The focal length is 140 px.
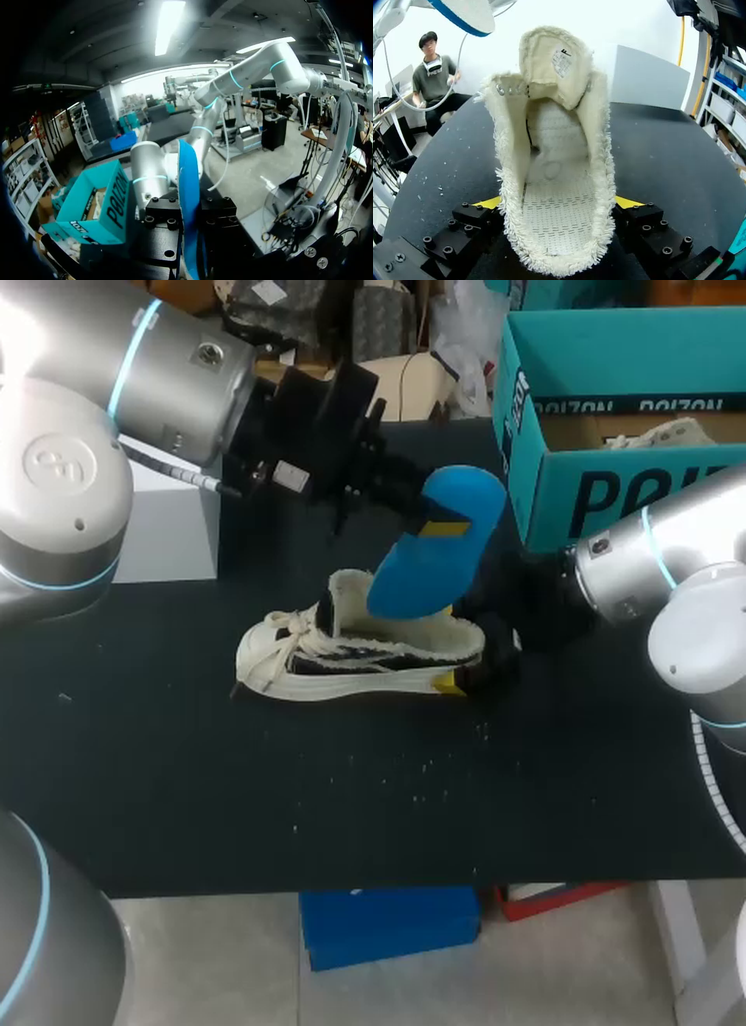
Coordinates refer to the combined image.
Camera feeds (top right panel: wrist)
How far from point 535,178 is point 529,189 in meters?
0.01

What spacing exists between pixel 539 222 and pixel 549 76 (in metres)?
0.15

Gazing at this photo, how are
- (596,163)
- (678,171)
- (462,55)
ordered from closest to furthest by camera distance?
1. (596,163)
2. (678,171)
3. (462,55)

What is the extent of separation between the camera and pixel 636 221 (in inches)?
2.35

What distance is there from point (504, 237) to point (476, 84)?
1729 millimetres

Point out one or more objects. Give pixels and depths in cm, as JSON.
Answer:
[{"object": "shoe", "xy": [557, 162], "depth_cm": 14.8}]

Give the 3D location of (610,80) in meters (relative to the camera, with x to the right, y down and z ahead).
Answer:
(0.120, -0.143, 0.308)

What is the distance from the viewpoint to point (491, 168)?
5.90 inches

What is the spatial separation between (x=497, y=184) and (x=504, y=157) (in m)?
0.07

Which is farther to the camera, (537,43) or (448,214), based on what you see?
(537,43)

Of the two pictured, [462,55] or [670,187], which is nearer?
[670,187]

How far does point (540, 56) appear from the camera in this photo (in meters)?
0.14

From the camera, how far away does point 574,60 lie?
0.12m

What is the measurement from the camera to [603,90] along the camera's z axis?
0.09 m

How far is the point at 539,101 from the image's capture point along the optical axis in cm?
17.0

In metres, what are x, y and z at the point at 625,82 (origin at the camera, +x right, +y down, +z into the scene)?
(0.156, -0.137, 0.296)

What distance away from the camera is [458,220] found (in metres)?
0.06

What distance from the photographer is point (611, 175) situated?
8.1 cm
